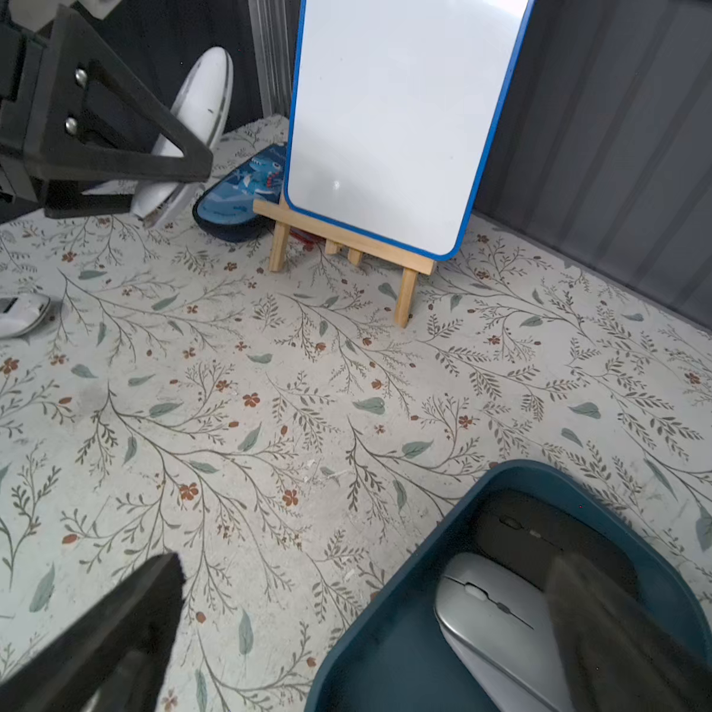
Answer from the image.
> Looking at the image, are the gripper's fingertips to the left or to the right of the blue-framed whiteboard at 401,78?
Left
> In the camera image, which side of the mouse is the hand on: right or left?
Left
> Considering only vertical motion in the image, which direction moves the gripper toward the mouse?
Down
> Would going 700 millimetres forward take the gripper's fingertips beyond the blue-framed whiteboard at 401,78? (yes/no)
Yes
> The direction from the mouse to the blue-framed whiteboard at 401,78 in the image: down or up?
Up
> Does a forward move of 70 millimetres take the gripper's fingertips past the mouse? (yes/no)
No
